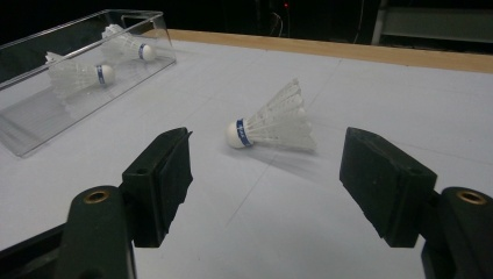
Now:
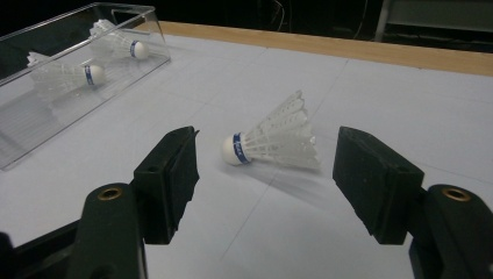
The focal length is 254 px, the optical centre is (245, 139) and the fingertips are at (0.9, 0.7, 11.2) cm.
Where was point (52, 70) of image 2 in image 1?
[68, 68]
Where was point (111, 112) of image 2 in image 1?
[119, 108]
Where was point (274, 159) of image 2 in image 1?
[274, 141]
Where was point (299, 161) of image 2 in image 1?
[296, 141]
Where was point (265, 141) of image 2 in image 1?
[265, 124]
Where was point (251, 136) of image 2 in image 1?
[253, 120]
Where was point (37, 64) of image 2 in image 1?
[54, 62]
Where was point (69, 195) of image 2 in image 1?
[83, 178]
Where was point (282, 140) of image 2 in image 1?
[280, 122]
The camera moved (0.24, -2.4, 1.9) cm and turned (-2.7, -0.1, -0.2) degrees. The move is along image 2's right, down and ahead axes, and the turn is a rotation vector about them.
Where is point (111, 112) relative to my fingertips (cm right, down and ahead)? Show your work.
In image 1: (119, 108)
Lens distortion: small
Corrected for the turn = (119, 108) rotated by (2.7, 0.1, 0.2) degrees = (119, 95)
Shift in y = 95 − 112 = -17 px
Pixels from centre = 95 − 139 = -44 px
Depth = (focal length × move down − pixels from centre × move ahead) / shift = (254 × (-2.4) − (-44) × 1.9) / (-17) = (-609.6 − (-83.6)) / (-17) = -526 / (-17) = 30.9 cm
Right of the camera ≈ -16.6 cm
Down from the camera ≈ -3.4 cm
Offset = (right, down, depth) − fingertips = (-16.6, -3.4, 30.9) − (0.9, 0.7, 11.2) = (-17.5, -4.1, 19.7) cm
Between the fingers? no
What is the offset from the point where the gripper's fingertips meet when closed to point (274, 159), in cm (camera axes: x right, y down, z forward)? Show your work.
In image 1: (274, 141)
Lens distortion: small
Corrected for the turn = (274, 141) rotated by (2.7, 0.1, 0.2) degrees = (274, 129)
Shift in y = 129 − 159 = -30 px
Pixels from centre = 129 − 139 = -10 px
Depth = (focal length × move down − pixels from centre × move ahead) / shift = (254 × (-2.4) − (-10) × 1.9) / (-30) = (-609.6 − (-19)) / (-30) = -590.6 / (-30) = 19.7 cm
Right of the camera = (x − centre x) × depth / focal length = (274 − 245) × 19.7 / 254 = 2.2 cm
Down from the camera = (y − centre y) × depth / focal length = (159 − 139) × 19.7 / 254 = 1.6 cm
Offset = (right, down, depth) − fingertips = (2.2, 1.6, 19.7) − (0.9, 0.7, 11.2) = (1.3, 0.9, 8.5) cm
Between the fingers? no
